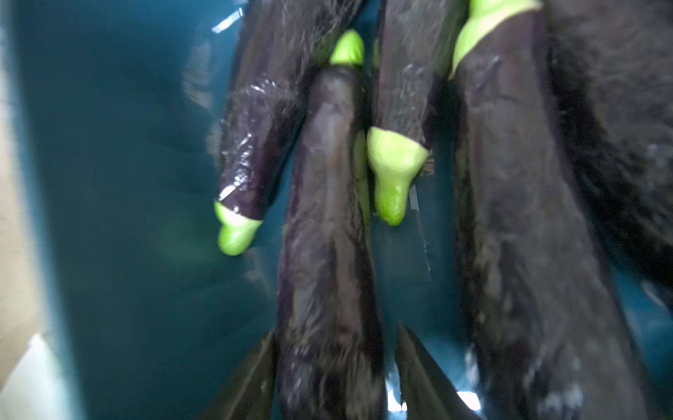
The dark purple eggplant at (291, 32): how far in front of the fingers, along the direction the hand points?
about 4.4 cm
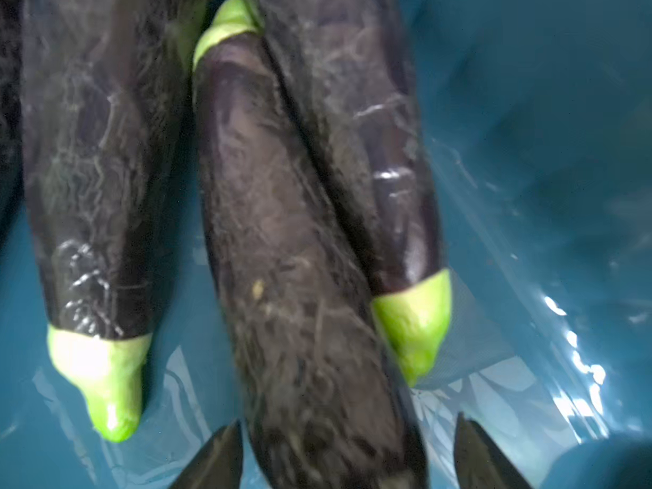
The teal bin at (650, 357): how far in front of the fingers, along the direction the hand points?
about 2.4 cm
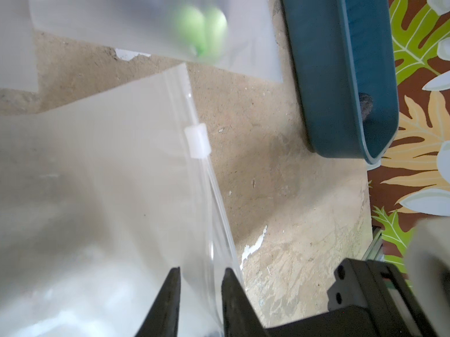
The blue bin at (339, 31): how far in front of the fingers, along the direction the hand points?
about 19.5 cm
